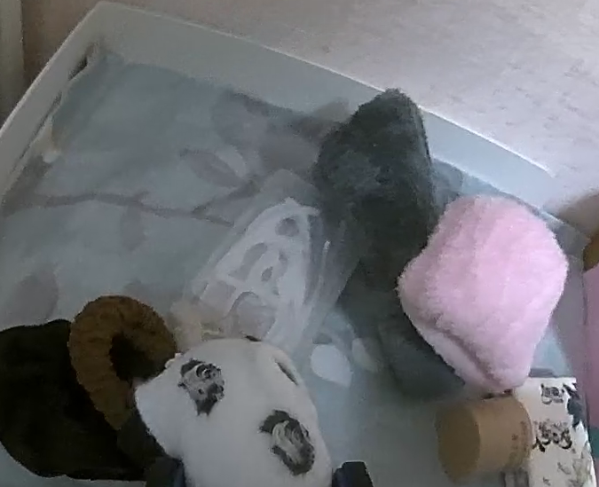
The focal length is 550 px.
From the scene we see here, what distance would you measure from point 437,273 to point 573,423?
126mm

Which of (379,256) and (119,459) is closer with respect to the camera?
(119,459)

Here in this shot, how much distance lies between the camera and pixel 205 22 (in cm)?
26.4

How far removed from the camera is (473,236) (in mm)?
191

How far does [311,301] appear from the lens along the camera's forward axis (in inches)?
9.52

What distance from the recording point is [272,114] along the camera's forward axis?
29.6 centimetres

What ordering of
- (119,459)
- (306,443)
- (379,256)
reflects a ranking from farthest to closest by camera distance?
(379,256)
(119,459)
(306,443)

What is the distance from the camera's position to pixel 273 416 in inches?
4.59

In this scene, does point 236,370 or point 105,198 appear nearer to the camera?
point 236,370

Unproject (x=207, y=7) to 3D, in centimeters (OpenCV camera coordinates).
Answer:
(-4.3, -12.1, 25.6)

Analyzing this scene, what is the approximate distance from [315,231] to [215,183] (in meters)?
0.054

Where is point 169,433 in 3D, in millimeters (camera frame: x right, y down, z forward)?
(-30, 43, 117)

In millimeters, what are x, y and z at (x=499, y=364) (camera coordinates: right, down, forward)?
(80, 45, 204)

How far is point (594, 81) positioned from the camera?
246 mm

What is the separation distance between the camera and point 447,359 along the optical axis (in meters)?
0.214

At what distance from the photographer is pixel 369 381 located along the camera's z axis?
23.6 centimetres

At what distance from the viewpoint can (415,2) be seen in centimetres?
23.8

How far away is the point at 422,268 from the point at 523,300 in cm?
4.0

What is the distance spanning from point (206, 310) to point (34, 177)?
0.102 meters

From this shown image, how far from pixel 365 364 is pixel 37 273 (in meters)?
0.150

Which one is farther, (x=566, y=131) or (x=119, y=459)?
(x=566, y=131)

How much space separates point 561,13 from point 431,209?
0.392ft

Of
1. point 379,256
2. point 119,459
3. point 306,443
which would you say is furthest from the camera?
point 379,256
